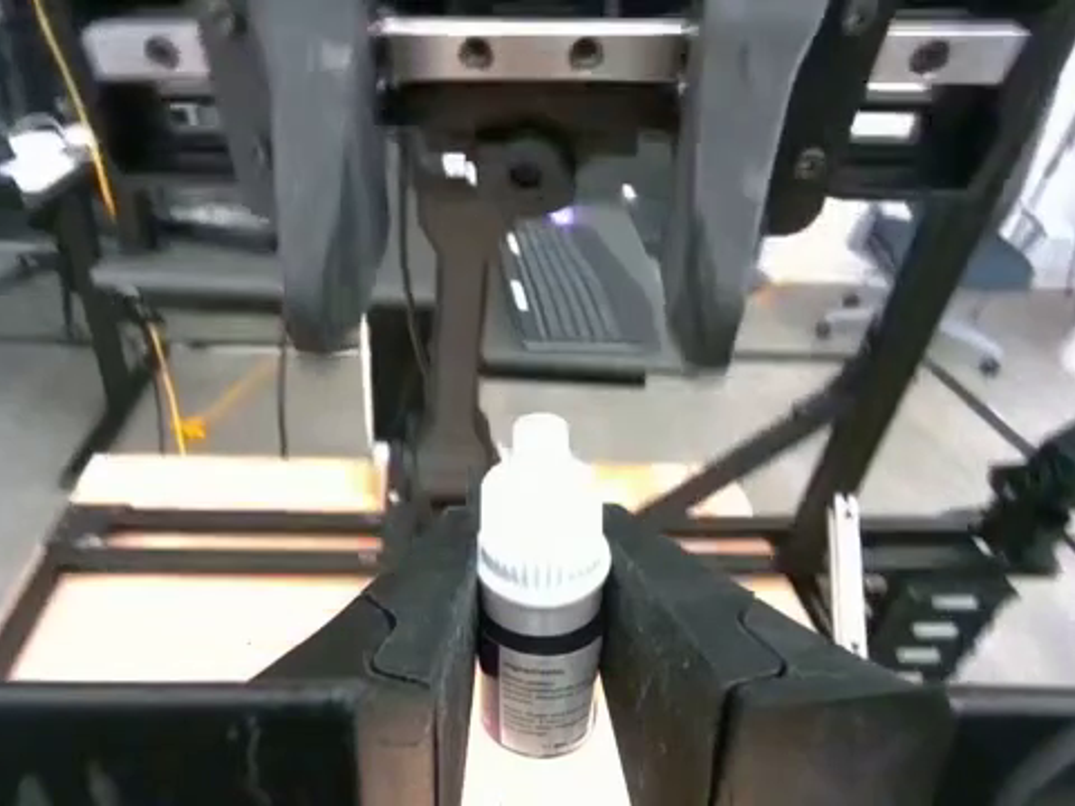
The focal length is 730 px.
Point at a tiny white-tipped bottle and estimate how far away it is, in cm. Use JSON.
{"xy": [543, 549], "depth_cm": 8.8}
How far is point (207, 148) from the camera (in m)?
0.170
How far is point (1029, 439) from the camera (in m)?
2.430
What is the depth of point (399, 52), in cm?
14.5
